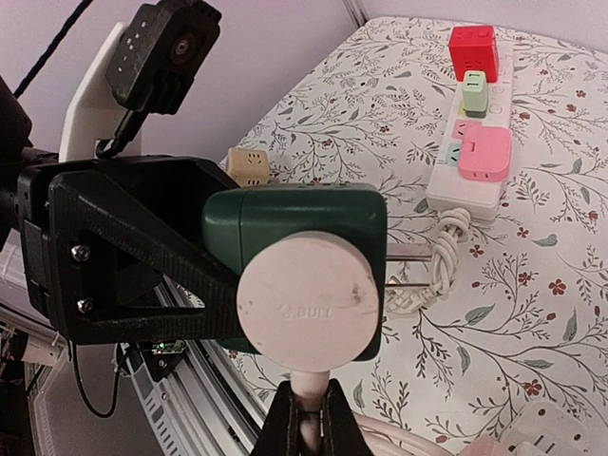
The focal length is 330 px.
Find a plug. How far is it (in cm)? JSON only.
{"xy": [248, 166], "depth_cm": 44.2}
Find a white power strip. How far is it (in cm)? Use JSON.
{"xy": [450, 190], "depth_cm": 31.1}
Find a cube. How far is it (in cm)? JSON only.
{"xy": [473, 51], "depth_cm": 32.9}
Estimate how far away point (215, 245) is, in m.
0.10
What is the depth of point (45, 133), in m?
0.41
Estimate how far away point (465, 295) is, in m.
0.28
